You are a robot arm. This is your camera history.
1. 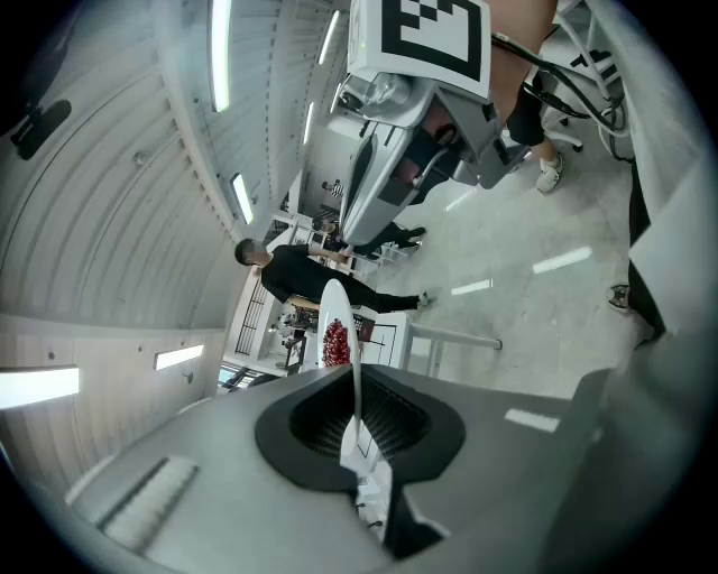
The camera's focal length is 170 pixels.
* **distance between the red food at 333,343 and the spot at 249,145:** 378.2 centimetres.
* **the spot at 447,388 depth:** 6.7 centimetres.
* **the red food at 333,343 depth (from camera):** 14.6 centimetres.
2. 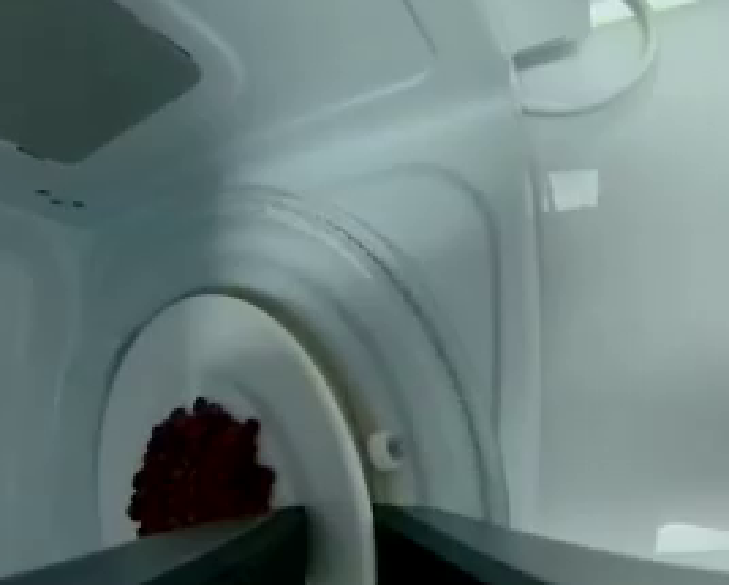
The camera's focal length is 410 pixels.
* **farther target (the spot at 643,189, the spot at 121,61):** The spot at 643,189.
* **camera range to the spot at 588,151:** 15.0 centimetres.
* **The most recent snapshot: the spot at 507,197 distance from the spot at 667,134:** 8.6 centimetres.
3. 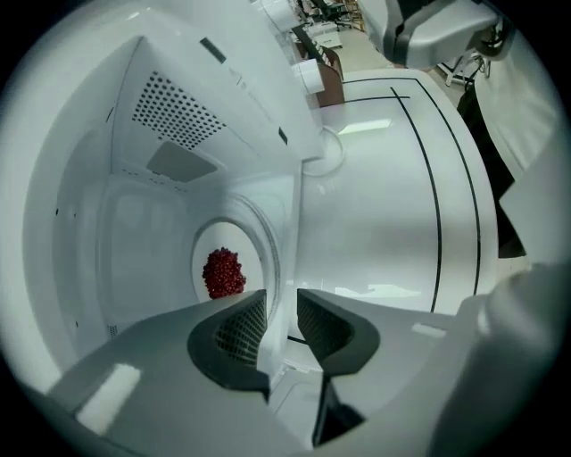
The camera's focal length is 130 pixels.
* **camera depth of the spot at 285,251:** 16.0 centimetres.
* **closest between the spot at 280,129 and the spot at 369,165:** The spot at 280,129.
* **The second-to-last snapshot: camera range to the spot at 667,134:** 13.7 centimetres.
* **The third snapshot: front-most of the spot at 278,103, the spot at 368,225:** The spot at 278,103.
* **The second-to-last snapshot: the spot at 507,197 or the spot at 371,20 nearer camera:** The spot at 371,20.
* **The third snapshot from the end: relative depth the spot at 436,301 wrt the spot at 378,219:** 137.3 centimetres.
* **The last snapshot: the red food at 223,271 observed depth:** 17.9 centimetres.
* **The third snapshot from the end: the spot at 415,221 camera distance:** 220.2 centimetres.
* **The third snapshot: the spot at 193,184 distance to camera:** 17.5 centimetres.
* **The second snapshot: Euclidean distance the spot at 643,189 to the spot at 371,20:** 11.6 centimetres.
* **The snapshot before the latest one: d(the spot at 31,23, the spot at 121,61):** 2.7 centimetres.
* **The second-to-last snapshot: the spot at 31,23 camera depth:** 7.8 centimetres.
